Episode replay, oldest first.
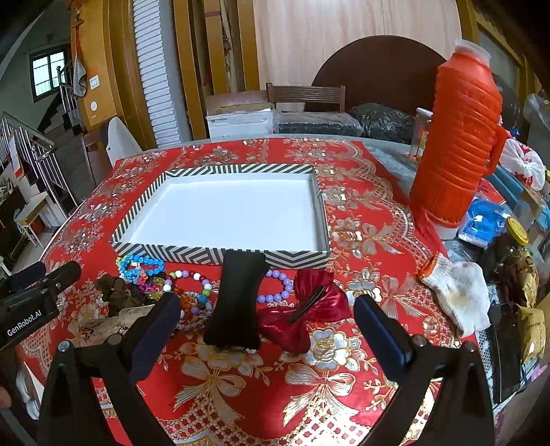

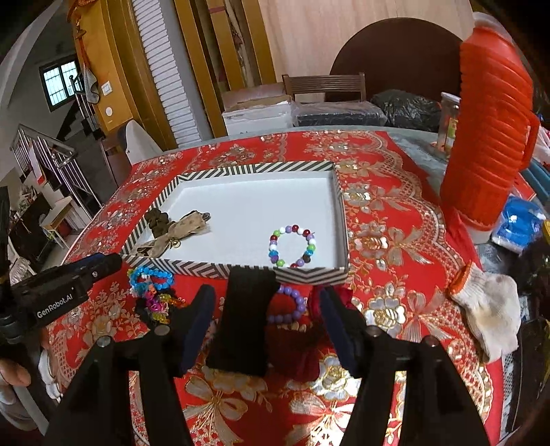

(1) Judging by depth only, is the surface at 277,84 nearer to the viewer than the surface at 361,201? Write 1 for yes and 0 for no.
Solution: 0
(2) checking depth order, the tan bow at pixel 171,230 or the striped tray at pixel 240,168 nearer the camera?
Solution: the tan bow
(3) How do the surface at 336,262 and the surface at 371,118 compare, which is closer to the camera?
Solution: the surface at 336,262
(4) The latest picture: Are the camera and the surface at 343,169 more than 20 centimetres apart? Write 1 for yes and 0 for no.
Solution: 1
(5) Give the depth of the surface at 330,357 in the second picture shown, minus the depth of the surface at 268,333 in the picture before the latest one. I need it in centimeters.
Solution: -2.8 centimetres
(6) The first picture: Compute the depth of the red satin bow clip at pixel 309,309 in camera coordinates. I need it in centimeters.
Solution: around 20.1 centimetres
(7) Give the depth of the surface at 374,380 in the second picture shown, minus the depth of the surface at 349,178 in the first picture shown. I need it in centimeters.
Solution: -37.3 centimetres
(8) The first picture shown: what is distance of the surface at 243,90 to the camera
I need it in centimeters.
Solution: around 98.3 centimetres
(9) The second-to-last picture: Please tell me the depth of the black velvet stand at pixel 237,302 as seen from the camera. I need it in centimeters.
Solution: around 19.9 centimetres
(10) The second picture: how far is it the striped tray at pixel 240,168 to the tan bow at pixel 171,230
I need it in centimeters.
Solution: around 17.5 centimetres
